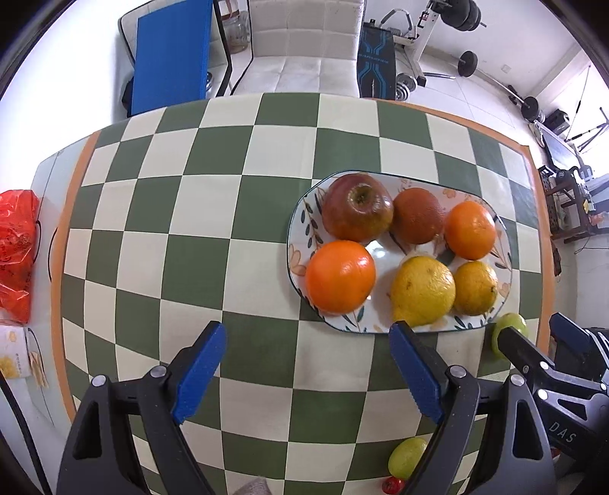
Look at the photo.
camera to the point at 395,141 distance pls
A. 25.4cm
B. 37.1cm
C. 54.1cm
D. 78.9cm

A.

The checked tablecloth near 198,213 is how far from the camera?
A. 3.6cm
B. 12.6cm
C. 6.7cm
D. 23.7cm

D.

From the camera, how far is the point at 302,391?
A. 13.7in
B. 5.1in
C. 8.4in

C.

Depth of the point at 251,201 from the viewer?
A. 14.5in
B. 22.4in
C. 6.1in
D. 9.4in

D.

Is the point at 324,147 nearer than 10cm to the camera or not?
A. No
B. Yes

A.

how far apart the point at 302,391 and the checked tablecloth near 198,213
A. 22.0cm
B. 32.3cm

A.

